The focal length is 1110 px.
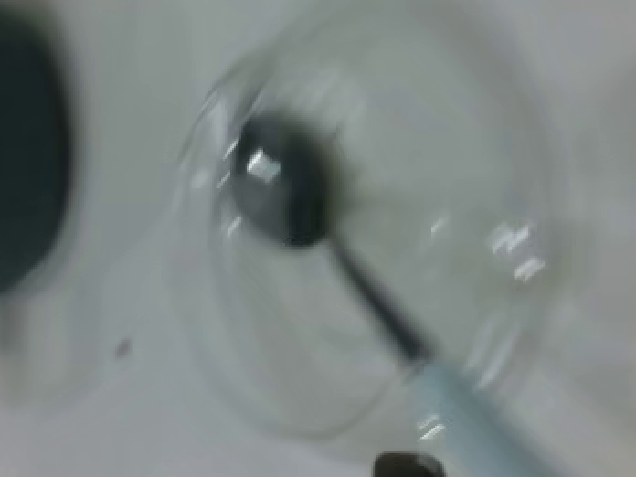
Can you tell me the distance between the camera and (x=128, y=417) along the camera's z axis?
29.2 cm

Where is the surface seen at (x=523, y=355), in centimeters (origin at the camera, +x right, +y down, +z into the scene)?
(3.6, 2.1, 19.9)

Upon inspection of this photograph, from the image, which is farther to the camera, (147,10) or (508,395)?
(147,10)

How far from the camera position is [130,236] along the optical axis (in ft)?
0.935

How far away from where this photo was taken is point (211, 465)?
26.7cm

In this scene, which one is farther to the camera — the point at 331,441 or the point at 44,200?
the point at 44,200

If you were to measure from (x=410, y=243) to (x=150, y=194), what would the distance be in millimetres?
87

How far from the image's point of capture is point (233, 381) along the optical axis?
258 mm

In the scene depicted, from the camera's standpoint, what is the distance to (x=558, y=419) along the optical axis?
7.66 inches

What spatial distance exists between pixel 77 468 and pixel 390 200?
144 mm

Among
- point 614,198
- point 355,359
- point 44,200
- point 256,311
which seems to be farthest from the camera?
point 44,200

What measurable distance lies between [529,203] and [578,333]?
0.078ft

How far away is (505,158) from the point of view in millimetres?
198

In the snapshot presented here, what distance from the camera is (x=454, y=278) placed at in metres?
0.208

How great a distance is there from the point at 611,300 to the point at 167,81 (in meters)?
0.128

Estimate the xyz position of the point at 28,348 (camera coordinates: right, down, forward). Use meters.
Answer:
(-0.086, 0.033, 0.328)

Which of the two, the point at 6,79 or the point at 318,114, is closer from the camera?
the point at 318,114

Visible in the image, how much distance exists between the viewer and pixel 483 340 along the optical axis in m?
0.205

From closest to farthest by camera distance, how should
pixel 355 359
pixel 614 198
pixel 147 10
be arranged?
pixel 614 198 < pixel 355 359 < pixel 147 10

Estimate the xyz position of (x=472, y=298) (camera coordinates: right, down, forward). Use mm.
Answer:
(28, 11, 205)

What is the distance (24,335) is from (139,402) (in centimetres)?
6.1

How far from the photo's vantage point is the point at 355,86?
0.222 metres
